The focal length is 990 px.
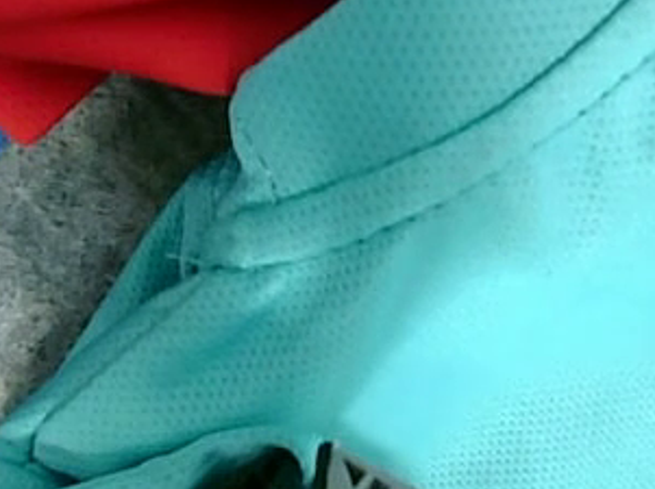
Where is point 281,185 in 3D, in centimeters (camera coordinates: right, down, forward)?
(-0.5, -0.7, 11.9)

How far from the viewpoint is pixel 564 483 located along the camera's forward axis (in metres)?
0.14

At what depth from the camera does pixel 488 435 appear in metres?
0.13

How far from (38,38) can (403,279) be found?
50mm

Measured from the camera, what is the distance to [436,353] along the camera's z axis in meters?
0.12

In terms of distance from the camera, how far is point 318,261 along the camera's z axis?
0.12 metres

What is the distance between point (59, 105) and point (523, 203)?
0.187 feet

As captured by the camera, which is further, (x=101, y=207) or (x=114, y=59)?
(x=101, y=207)

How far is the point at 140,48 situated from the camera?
4.46 inches

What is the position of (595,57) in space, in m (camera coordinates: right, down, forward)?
(0.032, -0.022, 0.121)

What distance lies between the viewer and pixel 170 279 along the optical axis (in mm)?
142

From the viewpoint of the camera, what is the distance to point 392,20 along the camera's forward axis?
4.63 inches

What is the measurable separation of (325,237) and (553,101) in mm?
32

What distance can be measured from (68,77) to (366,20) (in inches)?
1.43

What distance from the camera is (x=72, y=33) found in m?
0.11

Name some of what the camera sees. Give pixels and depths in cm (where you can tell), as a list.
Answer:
- stitched hem band (501, 85)
- teal shirt (643, 346): 13.4 cm
